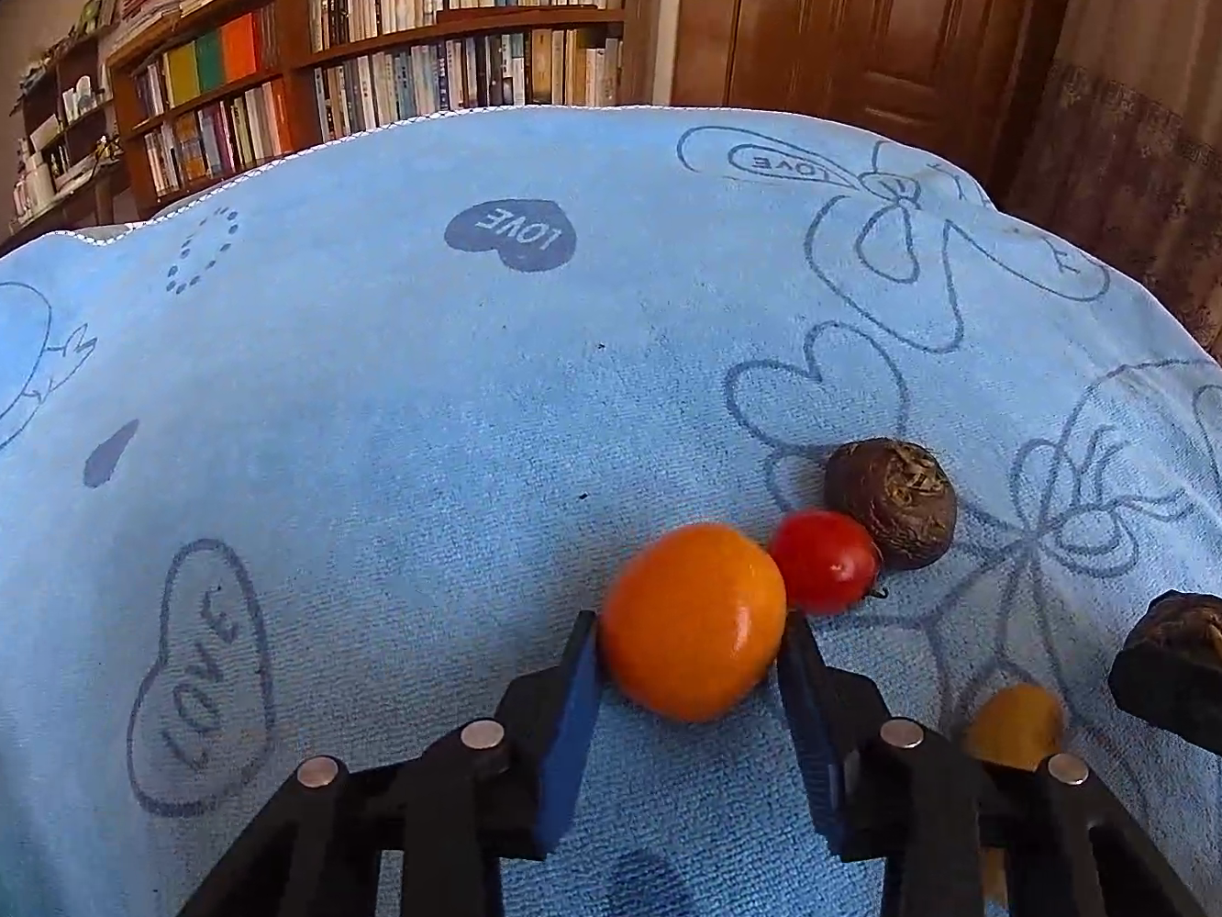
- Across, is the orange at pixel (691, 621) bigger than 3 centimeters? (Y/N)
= Y
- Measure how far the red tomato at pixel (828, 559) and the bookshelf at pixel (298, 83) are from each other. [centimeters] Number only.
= 152.6
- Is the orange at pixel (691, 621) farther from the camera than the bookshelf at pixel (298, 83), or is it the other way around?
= bookshelf
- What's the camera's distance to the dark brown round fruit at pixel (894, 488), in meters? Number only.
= 0.144
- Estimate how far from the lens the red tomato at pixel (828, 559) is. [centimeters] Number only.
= 12.9
